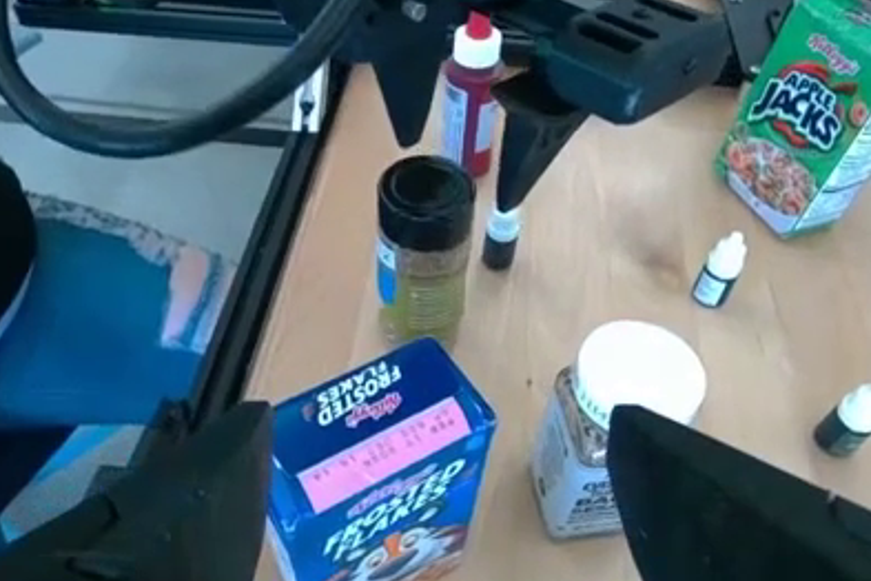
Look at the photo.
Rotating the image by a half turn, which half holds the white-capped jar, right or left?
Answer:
left
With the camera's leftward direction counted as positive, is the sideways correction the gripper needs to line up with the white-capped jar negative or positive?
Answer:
negative
